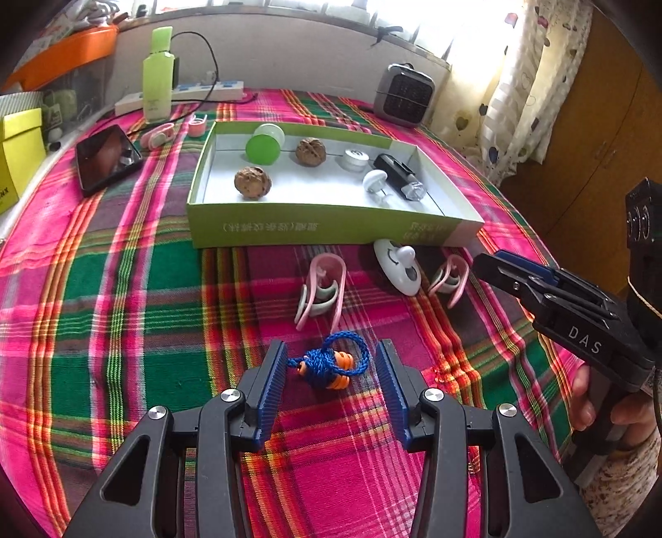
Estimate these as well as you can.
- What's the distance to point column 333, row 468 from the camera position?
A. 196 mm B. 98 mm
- B. 98 mm
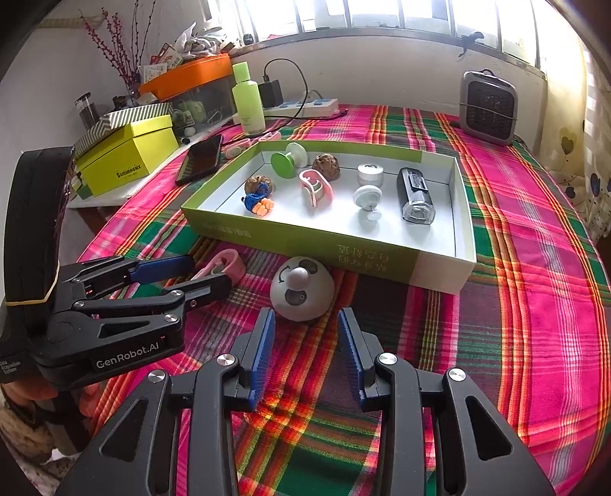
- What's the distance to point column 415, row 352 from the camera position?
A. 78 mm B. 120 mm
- B. 120 mm
